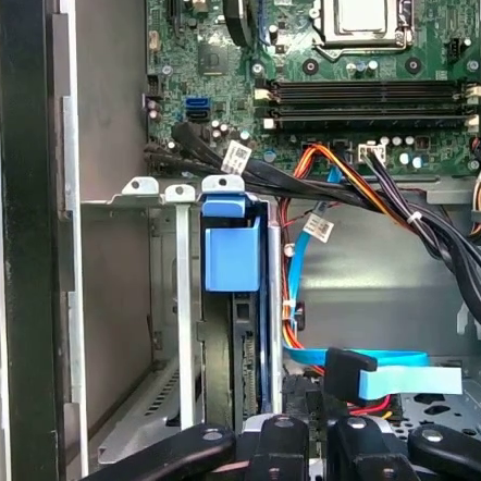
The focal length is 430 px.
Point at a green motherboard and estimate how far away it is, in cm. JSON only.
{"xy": [197, 64], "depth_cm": 31.7}
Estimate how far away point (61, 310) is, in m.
0.167
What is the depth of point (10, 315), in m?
0.163
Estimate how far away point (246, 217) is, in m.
0.186
